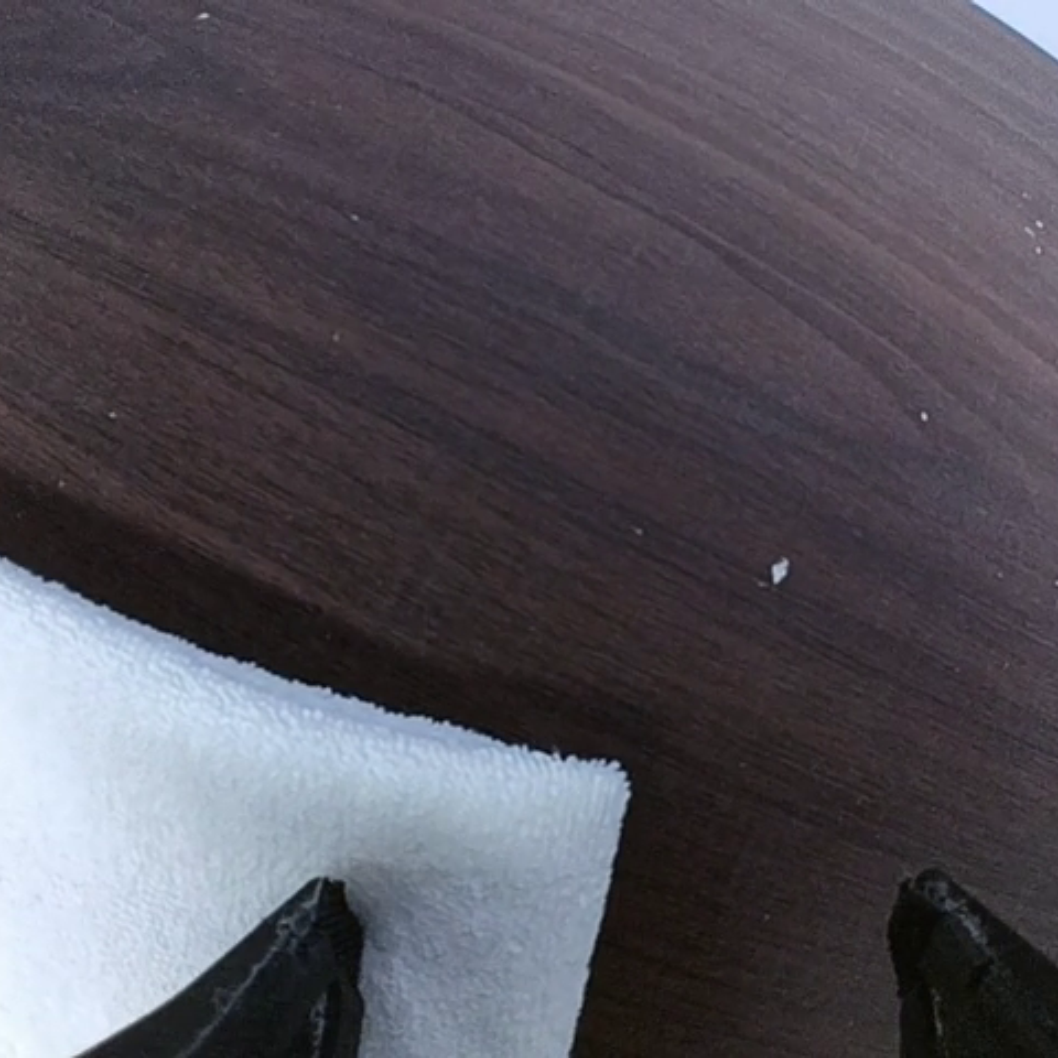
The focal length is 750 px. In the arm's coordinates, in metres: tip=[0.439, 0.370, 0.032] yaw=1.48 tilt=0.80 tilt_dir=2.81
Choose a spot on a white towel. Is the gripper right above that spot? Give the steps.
White towel: pixel (117, 792)
Going straight down, the gripper lands at: (614, 914)
Offset right in the picture ≈ -0.075 m
Offset up in the picture ≈ 0.013 m
Picture right, in the arm's axes = (cos(yaw), sin(yaw)) = (cos(1.48), sin(1.48)) = (0.091, 0.996)
Picture up, in the arm's axes = (-sin(yaw), cos(yaw)) = (-0.996, 0.091)
Move = offset right * picture right + offset up * picture up = -0.075 * (0.091, 0.996) + 0.013 * (-0.996, 0.091) = (-0.020, -0.074) m
Goal = tip + move = (0.439, 0.370) + (-0.020, -0.074) = (0.419, 0.296) m
Distance to move = sqrt((-0.020)^2 + (-0.074)^2) = 0.077 m
Lined up (within 0.02 m)? 0.077 >= 0.02, so no
